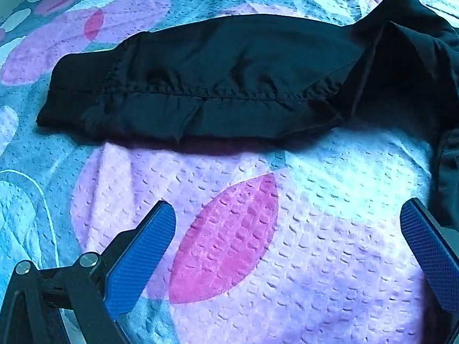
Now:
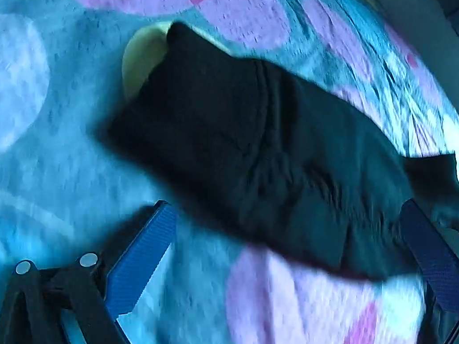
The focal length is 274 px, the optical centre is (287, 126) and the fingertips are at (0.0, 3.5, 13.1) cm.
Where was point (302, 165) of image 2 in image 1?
[142, 79]
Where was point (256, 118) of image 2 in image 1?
[107, 71]
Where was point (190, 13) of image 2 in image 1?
[89, 47]
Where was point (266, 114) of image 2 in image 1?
[114, 65]
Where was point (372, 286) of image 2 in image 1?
[263, 155]
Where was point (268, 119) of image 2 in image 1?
[115, 67]
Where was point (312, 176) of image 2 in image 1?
[151, 82]
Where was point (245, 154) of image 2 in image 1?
[97, 93]
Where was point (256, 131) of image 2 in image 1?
[104, 78]
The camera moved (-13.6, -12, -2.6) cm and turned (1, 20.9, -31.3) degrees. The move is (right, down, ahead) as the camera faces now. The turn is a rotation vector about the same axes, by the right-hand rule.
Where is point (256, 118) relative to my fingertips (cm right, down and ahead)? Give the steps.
In image 1: (107, 71)
Lens distortion: too large to triangulate
Estimated depth ≈ 15.2 cm
Right of the camera = (x - centre x) · depth / focal length = (256 - 287) · 15.2 / 274 = -1.7 cm
Down from the camera = (y - centre y) · depth / focal length = (118 - 126) · 15.2 / 274 = -0.4 cm
Offset = (right, down, depth) - fingertips = (-1.7, -0.4, 15.2) - (0.0, 3.5, 13.1) = (-1.7, -3.9, 2.1) cm
Between the fingers? no
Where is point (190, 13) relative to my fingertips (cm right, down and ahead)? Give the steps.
In image 1: (89, 47)
Lens distortion: too large to triangulate
Estimated depth ≈ 17.9 cm
Right of the camera ≈ -7.0 cm
Down from the camera ≈ -8.2 cm
Offset = (right, down, depth) - fingertips = (-7.0, -8.2, 17.9) - (0.0, 3.5, 13.1) = (-7.0, -11.7, 4.8) cm
Between the fingers? no
